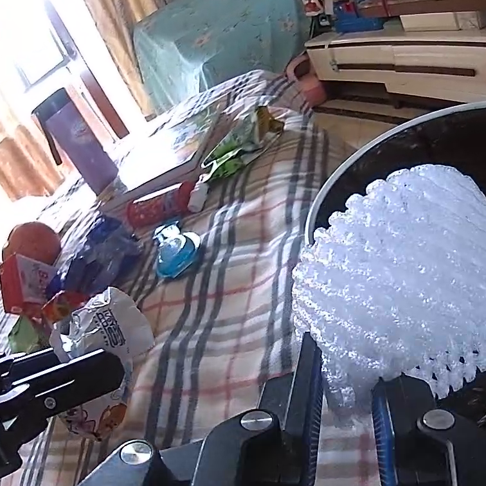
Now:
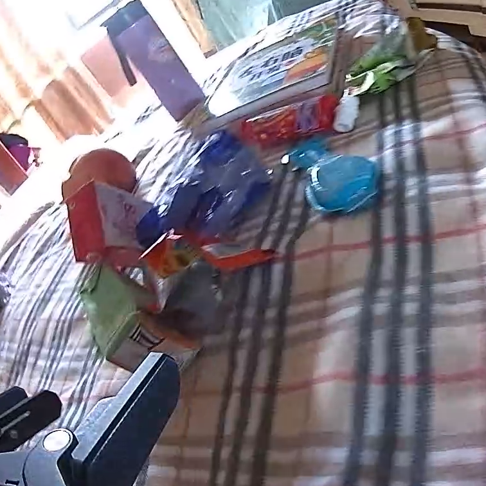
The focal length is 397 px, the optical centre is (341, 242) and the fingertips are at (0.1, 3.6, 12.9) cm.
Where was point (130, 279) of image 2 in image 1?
[38, 325]
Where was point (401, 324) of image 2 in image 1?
[185, 355]
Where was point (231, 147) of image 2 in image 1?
[107, 229]
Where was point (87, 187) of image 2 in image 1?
[11, 258]
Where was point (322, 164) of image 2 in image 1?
[167, 241]
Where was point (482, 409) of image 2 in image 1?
[222, 411]
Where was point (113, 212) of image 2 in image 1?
[29, 277]
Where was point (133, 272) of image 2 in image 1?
[38, 320]
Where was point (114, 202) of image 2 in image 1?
[30, 270]
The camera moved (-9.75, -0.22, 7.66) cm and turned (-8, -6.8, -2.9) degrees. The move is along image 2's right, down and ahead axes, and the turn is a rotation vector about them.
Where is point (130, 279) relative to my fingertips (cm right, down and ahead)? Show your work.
Same point in image 1: (38, 325)
Lens distortion: too large to triangulate
Depth: about 22.1 cm
Right of the camera: about -13.1 cm
Down from the camera: about 2.3 cm
Offset = (right, down, depth) - fingertips = (-13.1, 2.3, 22.1) - (0.1, 3.6, 12.9) = (-13.2, -1.3, 9.2) cm
Between the fingers? no
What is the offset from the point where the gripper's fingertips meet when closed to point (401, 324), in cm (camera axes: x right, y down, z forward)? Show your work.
Same point in image 1: (185, 355)
Lens distortion: too large to triangulate
Depth: about 16.7 cm
Right of the camera: about 2.6 cm
Down from the camera: about 3.6 cm
Offset = (right, down, depth) - fingertips = (2.6, 3.6, 16.7) - (0.1, 3.6, 12.9) = (2.5, 0.0, 3.8) cm
Between the fingers? no
